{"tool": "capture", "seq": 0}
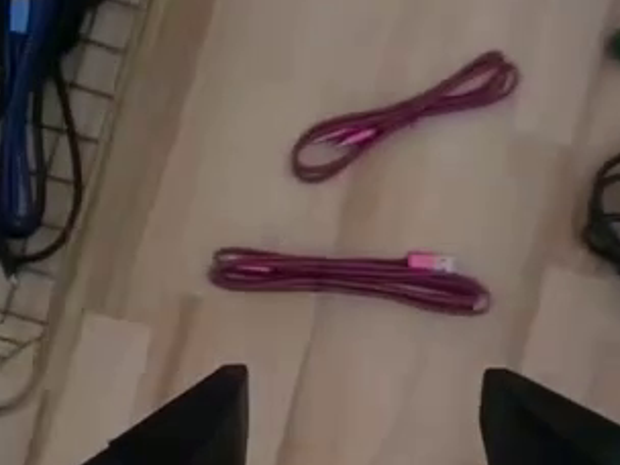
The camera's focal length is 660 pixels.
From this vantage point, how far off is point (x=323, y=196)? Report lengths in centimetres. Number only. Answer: 41.6
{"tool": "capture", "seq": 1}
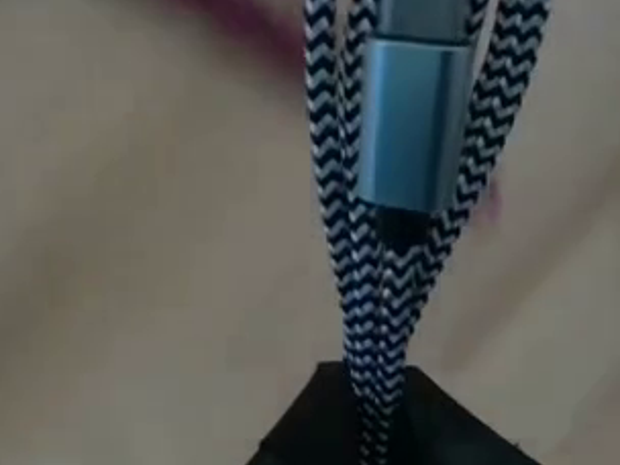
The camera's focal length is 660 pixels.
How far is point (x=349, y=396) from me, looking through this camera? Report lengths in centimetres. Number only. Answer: 9.0
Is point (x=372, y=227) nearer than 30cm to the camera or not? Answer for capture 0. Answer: No
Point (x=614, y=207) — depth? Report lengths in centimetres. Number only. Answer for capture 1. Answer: 24.1
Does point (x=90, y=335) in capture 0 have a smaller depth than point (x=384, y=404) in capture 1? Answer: No
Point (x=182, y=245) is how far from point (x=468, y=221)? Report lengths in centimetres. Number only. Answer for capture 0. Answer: 18.1
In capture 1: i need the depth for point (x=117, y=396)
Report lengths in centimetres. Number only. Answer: 22.5
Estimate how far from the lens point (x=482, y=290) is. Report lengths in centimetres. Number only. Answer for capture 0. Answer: 41.3
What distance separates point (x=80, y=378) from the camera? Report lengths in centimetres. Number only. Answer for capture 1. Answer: 22.3
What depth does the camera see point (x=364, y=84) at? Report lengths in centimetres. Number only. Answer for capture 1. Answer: 8.4
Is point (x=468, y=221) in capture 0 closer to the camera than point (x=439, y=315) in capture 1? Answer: No
